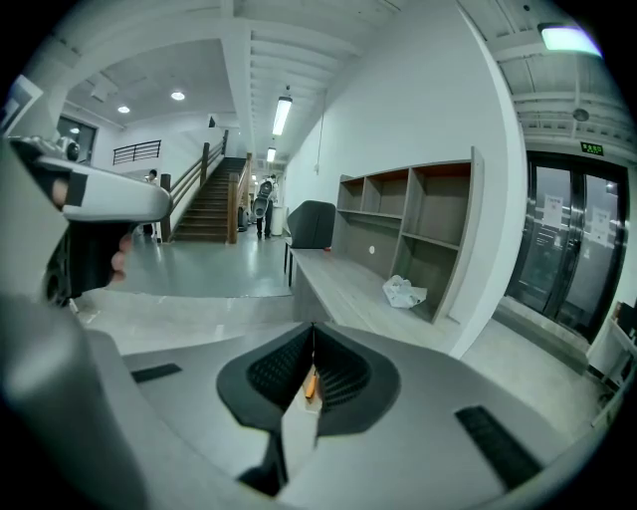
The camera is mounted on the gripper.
[request] Is the surface at <343, 136> nearer to the camera than the surface at <284, 129>, or the other way round?
A. the surface at <343, 136>
B. the surface at <284, 129>
[reply] A.
[request] From where this photo was taken, how far away is the surface at <335, 113>?
A. 5.94 metres
B. 2.82 metres
C. 1.34 metres
[reply] C.
[request] How far away from the viewer does the surface at <327, 140> sit?
A. 1.57 metres
B. 15.85 metres
C. 7.33 metres
D. 3.39 metres
[reply] A.
[request] What depth does the camera see the surface at <222, 249> at?
A. 0.78 metres
B. 1.32 metres
C. 0.46 metres
D. 2.24 metres
[reply] D.
[request] Which is nearer in depth, the surface at <202, 308> or the surface at <378, 234>?
A. the surface at <378, 234>
B. the surface at <202, 308>
[reply] A.
[request] distance the surface at <284, 129> and the surface at <327, 140>
A. 4.66 metres
B. 3.11 metres
C. 2.08 metres
D. 1.39 metres
[reply] C.
